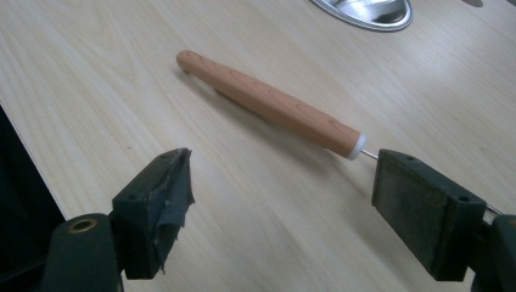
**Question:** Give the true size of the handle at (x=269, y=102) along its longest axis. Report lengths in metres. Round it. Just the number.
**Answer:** 0.12

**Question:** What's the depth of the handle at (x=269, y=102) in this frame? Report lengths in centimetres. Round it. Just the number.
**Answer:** 15

